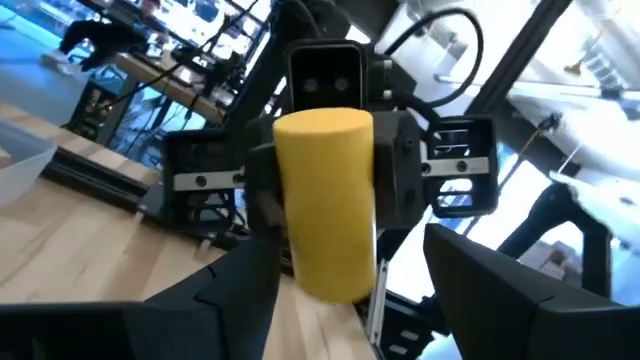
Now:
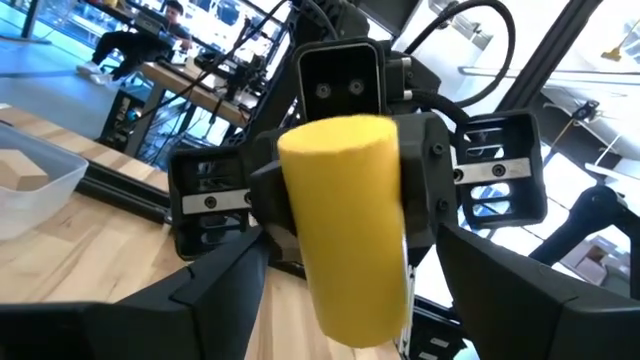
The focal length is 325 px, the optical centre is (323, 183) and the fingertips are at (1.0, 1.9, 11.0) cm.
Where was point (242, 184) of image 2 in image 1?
[230, 166]
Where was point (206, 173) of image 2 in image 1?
[198, 154]
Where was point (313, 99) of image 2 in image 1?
[301, 92]
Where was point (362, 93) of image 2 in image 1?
[346, 90]
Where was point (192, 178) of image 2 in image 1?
[184, 158]
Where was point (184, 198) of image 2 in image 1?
[176, 176]
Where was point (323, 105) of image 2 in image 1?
[309, 98]
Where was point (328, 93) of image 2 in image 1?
[315, 87]
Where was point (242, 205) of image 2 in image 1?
[230, 185]
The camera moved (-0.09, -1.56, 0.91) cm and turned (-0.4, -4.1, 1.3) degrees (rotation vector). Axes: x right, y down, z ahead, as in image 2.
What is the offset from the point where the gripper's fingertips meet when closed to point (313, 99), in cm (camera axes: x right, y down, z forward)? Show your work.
Match in image 1: (301, 92)
Lens distortion: small
Corrected for the turn = (301, 92) rotated by (0.4, 4.1, -1.3) degrees = (322, 90)
Shift in x = 322 - 313 = 9 px, too small to triangulate
Depth by eye ≈ 18.1 cm
Right of the camera = (x - centre x) × depth / focal length = (313 - 323) × 18.1 / 325 = -0.6 cm
Down from the camera = (y - centre y) × depth / focal length = (99 - 183) × 18.1 / 325 = -4.7 cm
From the fingertips = (right, down, depth) - fingertips = (-0.6, -4.7, 18.1) - (1.0, 1.9, 11.0) = (-1.6, -6.6, 7.1) cm
Between the fingers? no
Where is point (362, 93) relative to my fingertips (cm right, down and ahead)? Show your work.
Match in image 1: (346, 90)
Lens distortion: small
Corrected for the turn = (346, 90) rotated by (0.4, 4.1, -1.3) degrees = (367, 86)
Shift in y = 86 - 93 = -7 px, too small to triangulate
Depth by eye ≈ 18.0 cm
Right of the camera = (x - centre x) × depth / focal length = (362 - 323) × 18.0 / 325 = 2.2 cm
Down from the camera = (y - centre y) × depth / focal length = (93 - 183) × 18.0 / 325 = -5.0 cm
From the fingertips = (right, down, depth) - fingertips = (2.2, -5.0, 18.0) - (1.0, 1.9, 11.0) = (1.2, -6.9, 7.0) cm
Between the fingers? no
